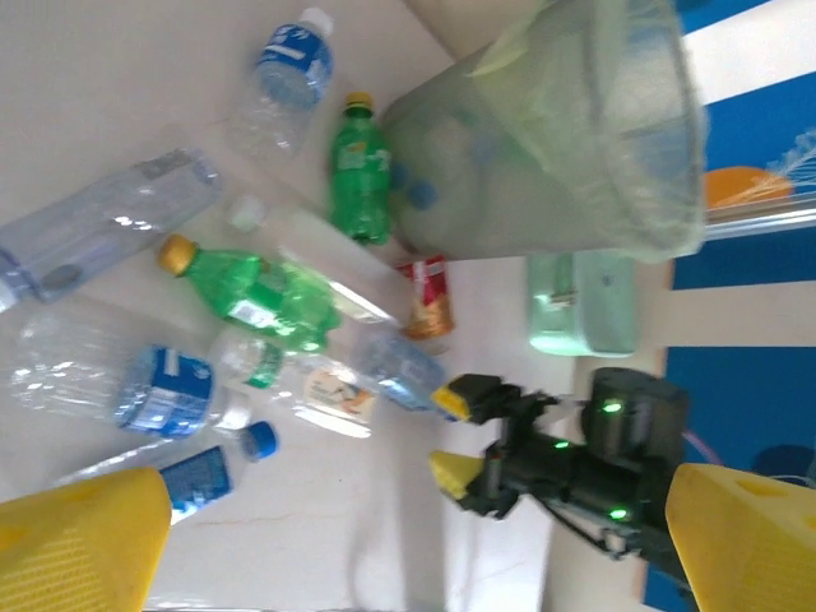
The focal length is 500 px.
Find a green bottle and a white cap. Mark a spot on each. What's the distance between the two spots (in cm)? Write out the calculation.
Green bottle: at (282, 300), depth ≈ 41.8 cm
White cap: at (247, 211), depth ≈ 42.2 cm
Gap across the image ≈ 8.1 cm
Depth gap = 42.2 - 41.8 = 0.4 cm
Straight-line distance = √(gap across the image² + depth gap²) = √(8.1² + 0.4²) = 8.1 cm
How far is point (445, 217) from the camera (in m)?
0.533
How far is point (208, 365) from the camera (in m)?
0.383
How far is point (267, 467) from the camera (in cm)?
46.2
